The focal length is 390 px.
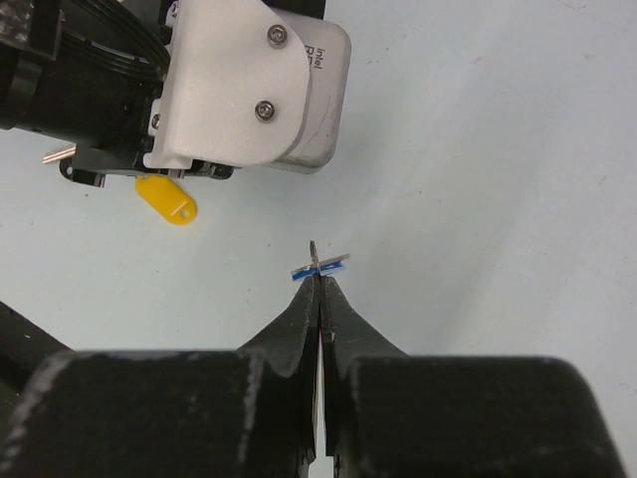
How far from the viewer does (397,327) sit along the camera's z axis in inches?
10.14

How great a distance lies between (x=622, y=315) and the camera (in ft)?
0.822

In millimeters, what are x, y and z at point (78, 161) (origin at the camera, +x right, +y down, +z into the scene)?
(-115, -37, 181)

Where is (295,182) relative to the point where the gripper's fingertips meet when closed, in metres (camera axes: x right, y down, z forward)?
(-0.018, -0.057, 0.122)

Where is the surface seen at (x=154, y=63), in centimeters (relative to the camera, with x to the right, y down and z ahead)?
(-6.0, -6.3, 13.7)

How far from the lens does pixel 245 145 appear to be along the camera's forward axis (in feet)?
0.418

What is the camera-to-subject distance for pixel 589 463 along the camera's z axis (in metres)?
0.029

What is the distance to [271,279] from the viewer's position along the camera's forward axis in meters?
0.265

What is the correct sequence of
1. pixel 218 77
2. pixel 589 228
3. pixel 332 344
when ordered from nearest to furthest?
pixel 332 344
pixel 218 77
pixel 589 228

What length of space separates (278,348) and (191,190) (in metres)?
0.217

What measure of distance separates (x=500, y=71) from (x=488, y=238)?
0.119 m

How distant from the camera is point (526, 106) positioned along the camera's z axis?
26.8cm

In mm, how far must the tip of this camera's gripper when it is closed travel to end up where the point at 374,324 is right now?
121

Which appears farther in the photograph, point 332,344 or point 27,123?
point 27,123

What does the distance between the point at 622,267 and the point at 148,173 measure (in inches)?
11.34

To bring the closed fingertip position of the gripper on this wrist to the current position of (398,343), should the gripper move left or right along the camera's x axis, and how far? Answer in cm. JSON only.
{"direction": "right", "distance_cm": 5.1}

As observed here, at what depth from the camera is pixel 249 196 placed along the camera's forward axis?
0.272 m

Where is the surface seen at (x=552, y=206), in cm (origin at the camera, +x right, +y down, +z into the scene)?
(15.5, -2.3, 26.0)

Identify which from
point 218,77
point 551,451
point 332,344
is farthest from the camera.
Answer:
point 218,77

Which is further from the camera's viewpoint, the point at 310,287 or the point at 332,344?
the point at 310,287

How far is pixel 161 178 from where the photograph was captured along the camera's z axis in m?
0.272

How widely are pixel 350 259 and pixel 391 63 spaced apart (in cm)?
14.3

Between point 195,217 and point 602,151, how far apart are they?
0.283 m

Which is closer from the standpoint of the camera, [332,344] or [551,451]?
[551,451]

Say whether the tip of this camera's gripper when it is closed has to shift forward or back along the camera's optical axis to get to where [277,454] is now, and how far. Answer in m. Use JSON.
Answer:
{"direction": "back", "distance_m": 0.099}

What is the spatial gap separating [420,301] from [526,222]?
0.089m

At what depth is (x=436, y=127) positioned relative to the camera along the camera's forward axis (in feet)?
0.886
